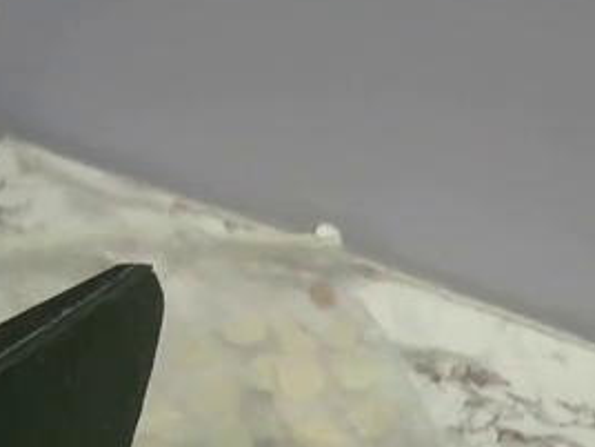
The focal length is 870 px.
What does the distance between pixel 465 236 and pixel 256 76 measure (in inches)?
8.44

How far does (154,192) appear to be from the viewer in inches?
28.43

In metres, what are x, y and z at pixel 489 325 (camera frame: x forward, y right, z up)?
(0.725, 0.163, -0.087)

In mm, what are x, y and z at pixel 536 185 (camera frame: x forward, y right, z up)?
(668, 188, 30)

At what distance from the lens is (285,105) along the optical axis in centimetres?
66.8

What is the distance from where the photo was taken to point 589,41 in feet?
1.915

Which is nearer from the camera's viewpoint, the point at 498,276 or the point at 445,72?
the point at 445,72

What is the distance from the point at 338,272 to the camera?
2.355ft

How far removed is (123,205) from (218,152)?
0.273 feet

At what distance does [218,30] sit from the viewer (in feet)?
2.092

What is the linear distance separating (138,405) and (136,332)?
1.3 centimetres

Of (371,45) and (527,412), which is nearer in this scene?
(371,45)

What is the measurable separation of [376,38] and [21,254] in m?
0.288

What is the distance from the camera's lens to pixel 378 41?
2.027 feet

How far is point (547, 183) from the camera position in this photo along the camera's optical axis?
66.5cm

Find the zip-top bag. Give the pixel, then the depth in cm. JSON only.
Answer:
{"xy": [269, 403], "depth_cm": 60.3}

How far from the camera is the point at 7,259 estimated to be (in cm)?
63.0

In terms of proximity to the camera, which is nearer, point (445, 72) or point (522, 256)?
point (445, 72)
